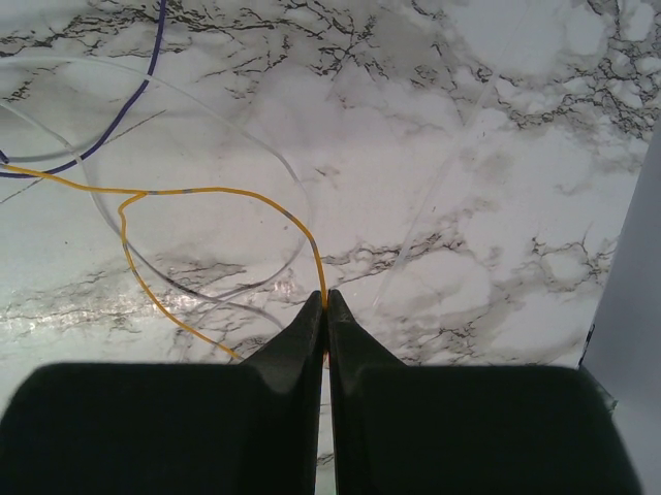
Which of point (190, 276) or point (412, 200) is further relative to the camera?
point (412, 200)

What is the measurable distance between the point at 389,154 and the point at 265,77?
0.252 feet

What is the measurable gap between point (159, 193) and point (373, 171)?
0.11 m

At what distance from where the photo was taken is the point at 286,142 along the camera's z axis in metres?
0.20

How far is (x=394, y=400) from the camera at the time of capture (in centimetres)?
3.2

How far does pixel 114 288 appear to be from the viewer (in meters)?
0.20

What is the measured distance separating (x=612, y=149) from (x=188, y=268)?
0.960 ft

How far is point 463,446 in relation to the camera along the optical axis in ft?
0.10

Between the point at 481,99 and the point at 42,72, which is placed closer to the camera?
the point at 42,72

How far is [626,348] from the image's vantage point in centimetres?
41.7

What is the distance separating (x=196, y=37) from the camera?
169mm

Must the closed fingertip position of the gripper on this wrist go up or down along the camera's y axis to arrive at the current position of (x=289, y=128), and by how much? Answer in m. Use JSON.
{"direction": "up", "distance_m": 0.077}

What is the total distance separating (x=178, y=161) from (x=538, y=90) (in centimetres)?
21.0

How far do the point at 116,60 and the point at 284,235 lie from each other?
108 millimetres

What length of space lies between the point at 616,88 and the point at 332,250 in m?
0.22

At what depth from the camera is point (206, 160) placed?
0.19 meters

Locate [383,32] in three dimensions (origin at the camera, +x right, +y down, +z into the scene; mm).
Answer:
(25, -106, 196)

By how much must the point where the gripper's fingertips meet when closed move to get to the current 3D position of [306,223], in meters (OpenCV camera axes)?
(-0.009, -0.032, 0.071)

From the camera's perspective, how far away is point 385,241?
24.3 centimetres

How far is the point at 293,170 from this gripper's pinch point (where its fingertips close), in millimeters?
83

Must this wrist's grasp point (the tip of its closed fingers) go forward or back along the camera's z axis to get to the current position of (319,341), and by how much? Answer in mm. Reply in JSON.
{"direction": "back", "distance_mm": 52}

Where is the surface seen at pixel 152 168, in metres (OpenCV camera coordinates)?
(-0.082, -0.037, 0.183)

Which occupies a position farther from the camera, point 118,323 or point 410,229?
point 410,229

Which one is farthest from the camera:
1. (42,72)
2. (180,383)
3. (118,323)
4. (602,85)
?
(602,85)

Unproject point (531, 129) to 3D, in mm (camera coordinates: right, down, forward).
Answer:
(124, -75, 251)

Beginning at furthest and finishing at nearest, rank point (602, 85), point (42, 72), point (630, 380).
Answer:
1. point (630, 380)
2. point (602, 85)
3. point (42, 72)

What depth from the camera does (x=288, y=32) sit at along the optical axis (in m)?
0.18
